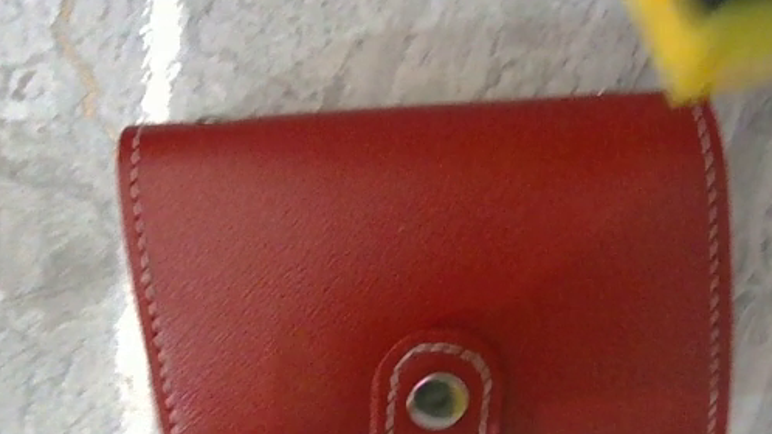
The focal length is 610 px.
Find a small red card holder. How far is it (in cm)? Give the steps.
Position in the image: (420, 230)
Edges: (144, 337), (730, 299)
Apparent size = √((730 − 144)² + (337 − 299)²) = 587 px
Actual size ≈ 10.4 cm
Depth = focal length × actual size / apparent size = 610 × 10.4 / 587 = 10.8 cm
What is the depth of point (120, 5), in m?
0.127
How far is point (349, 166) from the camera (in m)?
0.104
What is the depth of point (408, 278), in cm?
10.4
